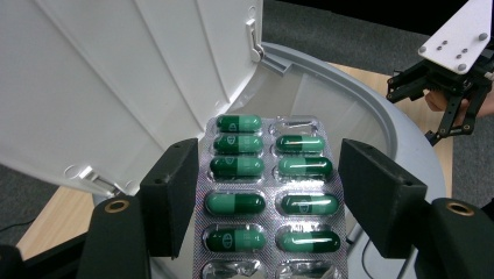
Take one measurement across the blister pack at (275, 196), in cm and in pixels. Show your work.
Physical span ≈ 5.3 cm
Edges: (196, 196), (343, 196)
Apparent span = 343 - 196 = 147 px
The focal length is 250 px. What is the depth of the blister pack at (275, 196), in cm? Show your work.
Depth = focal length × physical span / apparent span = 250 × 5.3 / 147 = 9.0 cm
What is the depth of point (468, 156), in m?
1.062
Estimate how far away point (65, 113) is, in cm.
11.2
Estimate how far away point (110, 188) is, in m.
0.151
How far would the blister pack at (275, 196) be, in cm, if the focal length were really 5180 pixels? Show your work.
Depth = focal length × physical span / apparent span = 5180 × 5.3 / 147 = 186.8 cm
